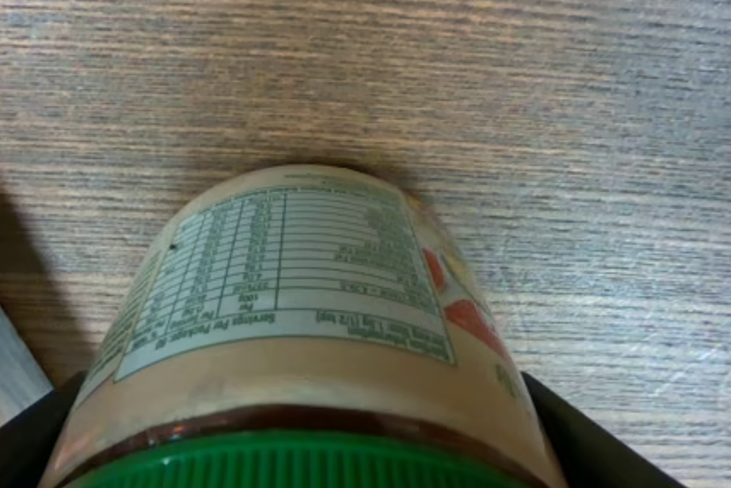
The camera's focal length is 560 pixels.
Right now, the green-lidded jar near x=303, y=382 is 1.6 in from the gripper tips.
